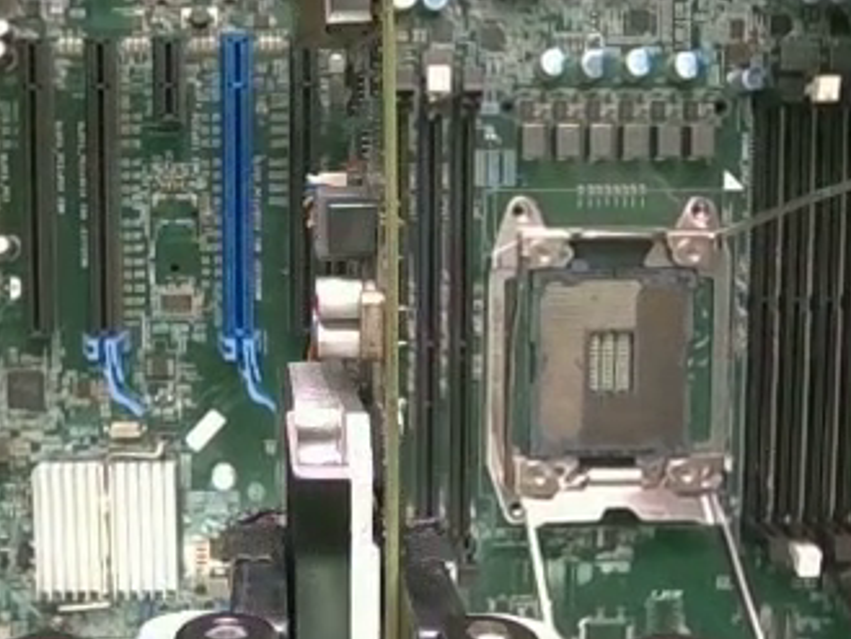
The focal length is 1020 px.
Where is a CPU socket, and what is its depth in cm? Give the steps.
Pixel: (609, 373)
Opposite edges: (607, 231), (607, 513)
Size in the image = 513 − 231 = 282 px
True size ≈ 8.7 cm
Distance from the camera = focal length × true size / size in the image = 1020 × 8.7 / 282 = 31.5 cm
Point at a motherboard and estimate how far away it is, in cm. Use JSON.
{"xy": [128, 213], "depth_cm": 31.5}
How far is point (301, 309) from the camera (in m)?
0.314
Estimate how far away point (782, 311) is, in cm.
31.8
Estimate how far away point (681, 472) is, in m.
0.319
